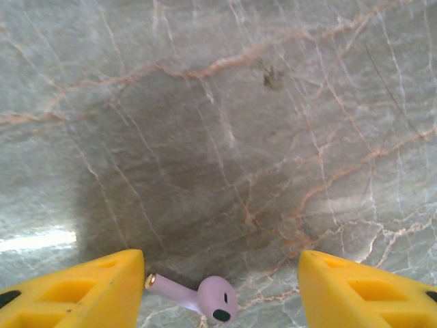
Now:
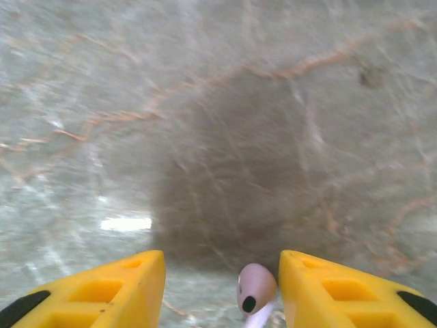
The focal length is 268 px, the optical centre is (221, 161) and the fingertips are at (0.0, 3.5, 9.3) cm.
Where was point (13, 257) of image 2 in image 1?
out of view
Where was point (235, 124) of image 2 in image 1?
[148, 125]
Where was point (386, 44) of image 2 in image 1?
[284, 51]
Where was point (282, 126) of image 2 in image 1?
[196, 125]
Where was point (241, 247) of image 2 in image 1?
[162, 250]
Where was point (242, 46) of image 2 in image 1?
[152, 43]
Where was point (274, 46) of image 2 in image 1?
[184, 46]
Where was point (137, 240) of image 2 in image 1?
[42, 260]
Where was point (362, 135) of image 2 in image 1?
[269, 133]
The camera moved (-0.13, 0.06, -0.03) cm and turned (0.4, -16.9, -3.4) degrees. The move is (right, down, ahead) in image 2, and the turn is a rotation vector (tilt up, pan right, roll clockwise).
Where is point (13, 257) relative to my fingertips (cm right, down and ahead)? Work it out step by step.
Same point in image 1: out of view, so can't triangulate
Depth ≈ 11.1 cm
Right of the camera = (x - centre x) · depth / focal length = (13 - 221) · 11.1 / 268 = -8.6 cm
Down from the camera = (y - centre y) · depth / focal length = (257 - 161) · 11.1 / 268 = 4.0 cm
Offset = (right, down, depth) - fingertips = (-8.6, 4.0, 11.1) - (0.0, 3.5, 9.3) = (-8.6, 0.5, 1.8) cm
Would the fingertips close on that exact spot? no
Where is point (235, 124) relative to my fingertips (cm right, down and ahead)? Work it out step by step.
Same point in image 1: (148, 125)
Lens distortion: small
With the camera's turn undone = (148, 125) rotated by (-0.4, 16.9, 3.4) degrees = (231, 126)
Shift in x = 231 - 235 = -4 px, too small to triangulate
Depth ≈ 8.6 cm
Right of the camera = (x - centre x) · depth / focal length = (235 - 221) · 8.6 / 268 = 0.4 cm
Down from the camera = (y - centre y) · depth / focal length = (124 - 161) · 8.6 / 268 = -1.2 cm
Offset = (right, down, depth) - fingertips = (0.4, -1.2, 8.6) - (0.0, 3.5, 9.3) = (0.4, -4.7, -0.7) cm
Would the fingertips close on that exact spot? no
